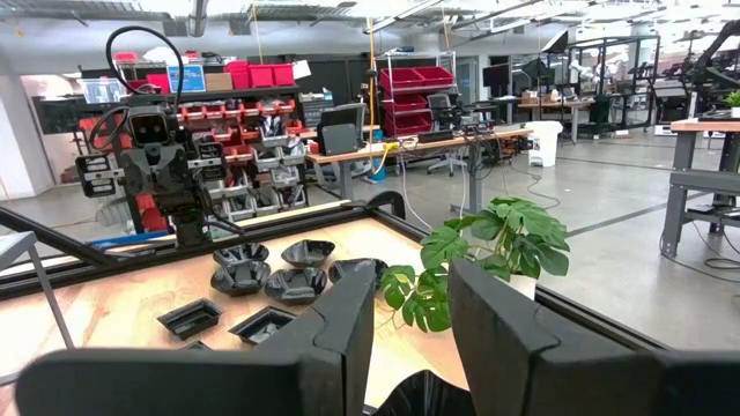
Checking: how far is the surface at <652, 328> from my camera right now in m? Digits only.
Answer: 1.75
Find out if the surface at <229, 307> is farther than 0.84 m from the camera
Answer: No.
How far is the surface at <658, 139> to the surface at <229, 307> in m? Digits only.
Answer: 6.52
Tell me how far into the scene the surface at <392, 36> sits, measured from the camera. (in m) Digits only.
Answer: 5.12
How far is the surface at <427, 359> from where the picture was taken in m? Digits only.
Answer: 0.37
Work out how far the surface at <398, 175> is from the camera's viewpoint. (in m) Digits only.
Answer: 4.38
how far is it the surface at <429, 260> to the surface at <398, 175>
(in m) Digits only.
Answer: 4.02
